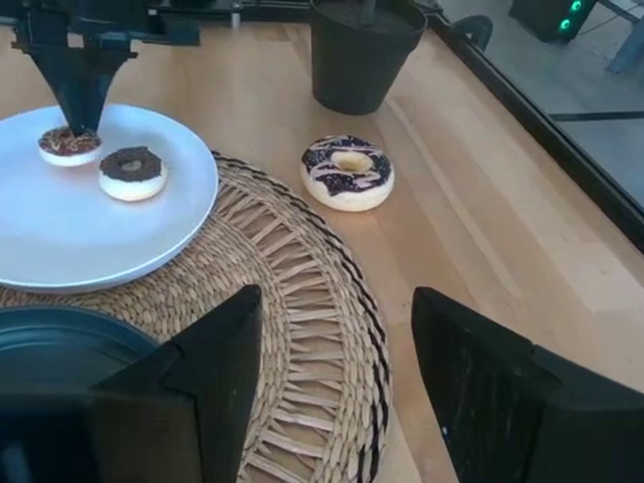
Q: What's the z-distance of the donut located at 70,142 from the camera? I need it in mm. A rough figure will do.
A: 324 millimetres
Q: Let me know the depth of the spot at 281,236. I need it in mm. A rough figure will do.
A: 342 millimetres
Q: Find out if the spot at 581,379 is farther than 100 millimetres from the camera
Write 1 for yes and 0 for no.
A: 0
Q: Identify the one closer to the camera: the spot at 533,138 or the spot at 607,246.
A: the spot at 607,246
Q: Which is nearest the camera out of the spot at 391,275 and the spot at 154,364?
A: the spot at 154,364
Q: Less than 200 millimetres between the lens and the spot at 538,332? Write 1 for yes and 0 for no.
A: 0
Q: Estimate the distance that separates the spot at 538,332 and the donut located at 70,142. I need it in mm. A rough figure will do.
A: 382 millimetres
